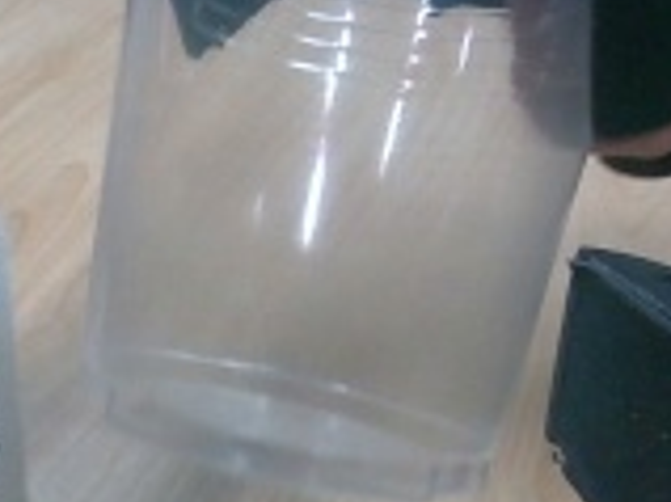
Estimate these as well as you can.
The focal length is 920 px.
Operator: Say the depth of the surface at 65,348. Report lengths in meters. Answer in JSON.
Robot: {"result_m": 0.304}
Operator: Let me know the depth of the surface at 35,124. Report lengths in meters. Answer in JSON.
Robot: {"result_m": 0.412}
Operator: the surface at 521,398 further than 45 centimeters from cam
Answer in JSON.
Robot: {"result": false}
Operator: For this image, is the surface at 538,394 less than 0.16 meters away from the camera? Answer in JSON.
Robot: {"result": false}
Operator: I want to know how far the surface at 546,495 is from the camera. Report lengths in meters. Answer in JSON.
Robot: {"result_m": 0.290}
